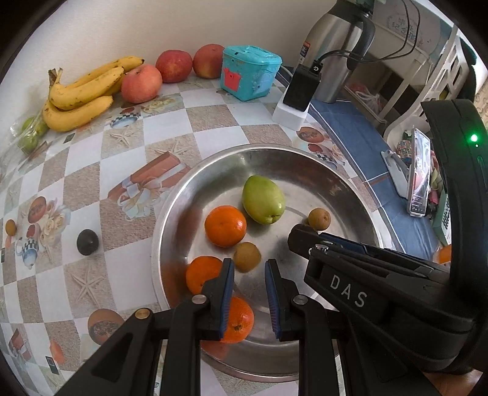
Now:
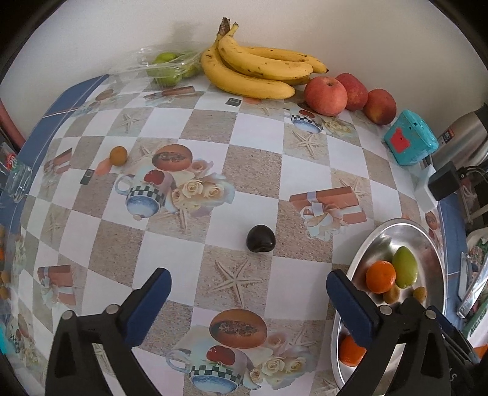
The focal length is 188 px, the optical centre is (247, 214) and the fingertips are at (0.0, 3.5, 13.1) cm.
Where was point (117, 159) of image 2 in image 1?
[10, 231]
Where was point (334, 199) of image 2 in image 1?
[149, 172]
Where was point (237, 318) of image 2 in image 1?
[100, 318]
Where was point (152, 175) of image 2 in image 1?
[29, 230]
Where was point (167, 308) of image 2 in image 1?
[63, 328]
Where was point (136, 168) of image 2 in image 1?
[21, 231]
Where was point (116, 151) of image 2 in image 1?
[7, 225]
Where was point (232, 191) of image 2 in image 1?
[69, 213]
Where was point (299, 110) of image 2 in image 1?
[120, 111]
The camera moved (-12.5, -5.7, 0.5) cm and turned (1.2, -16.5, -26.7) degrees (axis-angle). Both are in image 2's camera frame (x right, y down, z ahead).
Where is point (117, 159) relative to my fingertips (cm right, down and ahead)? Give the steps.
Same point in image 1: (10, 231)
Lens distortion: too large to triangulate
Estimated depth ≈ 18.1 cm
Right of the camera ≈ -15.8 cm
Down from the camera ≈ -6.8 cm
Offset = (right, down, depth) - fingertips = (-15.8, -6.8, 18.1) - (0.0, 3.5, 13.1) = (-15.8, -10.3, 5.0) cm
Between the fingers? no
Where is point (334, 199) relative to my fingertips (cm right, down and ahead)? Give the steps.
Same point in image 1: (149, 172)
Lens distortion: too large to triangulate
Estimated depth ≈ 20.5 cm
Right of the camera ≈ 10.3 cm
Down from the camera ≈ -1.8 cm
Offset = (right, down, depth) - fingertips = (10.3, -1.8, 20.5) - (0.0, 3.5, 13.1) = (10.3, -5.3, 7.4) cm
Between the fingers? no
